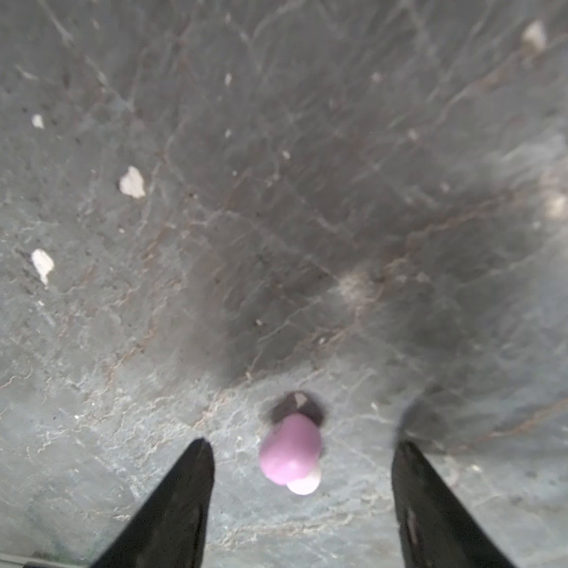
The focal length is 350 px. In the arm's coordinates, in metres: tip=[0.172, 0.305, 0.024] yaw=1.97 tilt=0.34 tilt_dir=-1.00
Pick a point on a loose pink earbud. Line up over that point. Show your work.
Loose pink earbud: at (290, 450)
Spot straight below the gripper: (305, 443)
Error right in the image ≈ -0.004 m
Error up in the image ≈ -0.002 m
Image right, in the arm's axes = (cos(yaw), sin(yaw)) = (cos(1.97), sin(1.97)) = (-0.389, 0.921)
Image up, in the arm's axes = (-sin(yaw), cos(yaw)) = (-0.921, -0.389)
Move = error right · image right + error up · image up = -0.004 · (-0.389, 0.921) + (-0.002) · (-0.921, -0.389) = (0.003, -0.003) m
Target = tip + move = (0.172, 0.305) + (0.003, -0.003) = (0.175, 0.302) m
Distance to move = √(0.003² + (-0.003)²) = 0.004 m
Lined up to begin with (within 0.02 m)? 0.004 < 0.02, so yes
